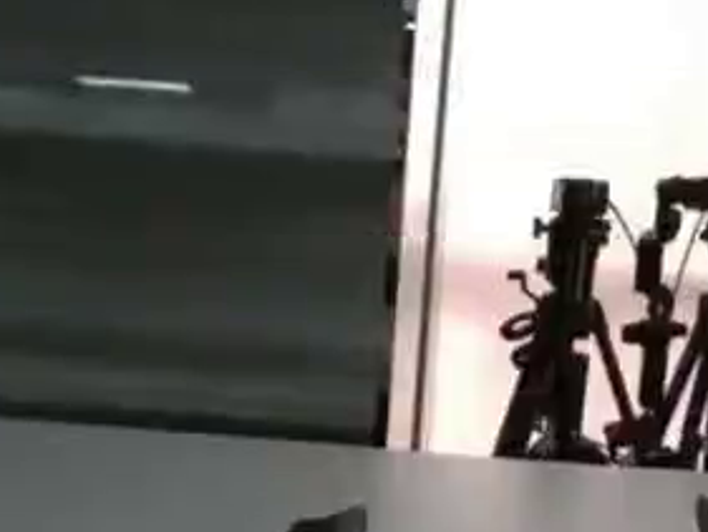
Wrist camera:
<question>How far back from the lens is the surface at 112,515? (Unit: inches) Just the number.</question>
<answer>20.9</answer>
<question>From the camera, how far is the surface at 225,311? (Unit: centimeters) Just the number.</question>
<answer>153.5</answer>
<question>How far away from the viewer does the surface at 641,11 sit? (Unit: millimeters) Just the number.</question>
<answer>1577</answer>
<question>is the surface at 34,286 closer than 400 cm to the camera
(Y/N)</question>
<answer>Y</answer>
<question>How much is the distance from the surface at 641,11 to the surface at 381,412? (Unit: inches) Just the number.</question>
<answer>39.7</answer>
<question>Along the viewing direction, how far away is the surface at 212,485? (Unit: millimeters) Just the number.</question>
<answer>589</answer>
